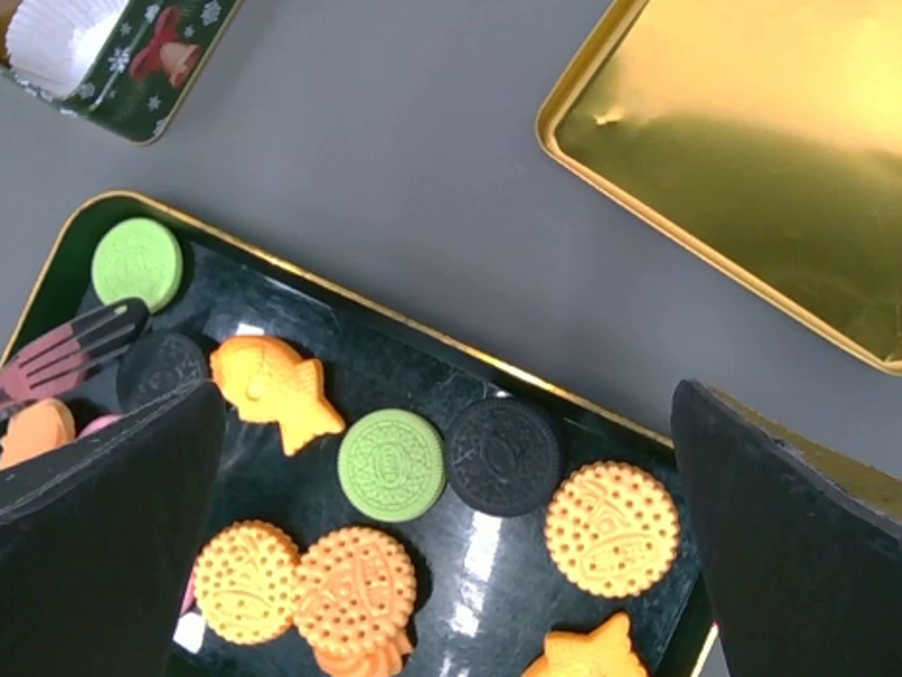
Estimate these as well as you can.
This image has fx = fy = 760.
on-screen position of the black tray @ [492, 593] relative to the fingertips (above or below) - Below
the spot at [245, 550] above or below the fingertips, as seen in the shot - Below
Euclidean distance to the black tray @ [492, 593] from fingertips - 0.17 meters
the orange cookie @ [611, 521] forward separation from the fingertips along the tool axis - 0.03 meters
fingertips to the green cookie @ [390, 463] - 0.16 meters
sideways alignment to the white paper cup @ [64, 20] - 0.18 meters left
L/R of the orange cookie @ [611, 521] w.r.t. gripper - Right
